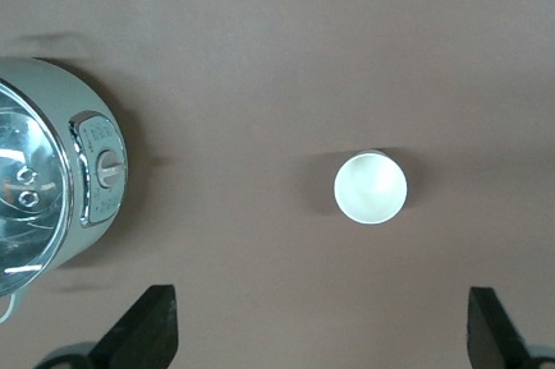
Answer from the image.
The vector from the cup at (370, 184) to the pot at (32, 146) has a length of 15 inches.
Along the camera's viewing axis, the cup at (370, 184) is 22 inches out.
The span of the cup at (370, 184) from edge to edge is 3 inches.
